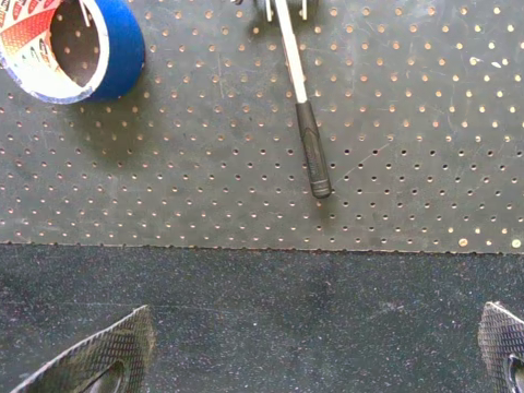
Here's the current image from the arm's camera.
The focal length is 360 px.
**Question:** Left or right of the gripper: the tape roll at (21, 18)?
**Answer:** left

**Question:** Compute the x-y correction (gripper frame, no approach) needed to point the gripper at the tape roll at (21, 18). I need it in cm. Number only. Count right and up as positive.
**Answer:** (-23.5, 6.7)

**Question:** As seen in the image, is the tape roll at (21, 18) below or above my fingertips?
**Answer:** above

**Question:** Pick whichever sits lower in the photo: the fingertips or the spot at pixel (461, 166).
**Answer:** the fingertips

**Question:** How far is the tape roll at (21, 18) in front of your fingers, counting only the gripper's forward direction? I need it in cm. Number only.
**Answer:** 23.4

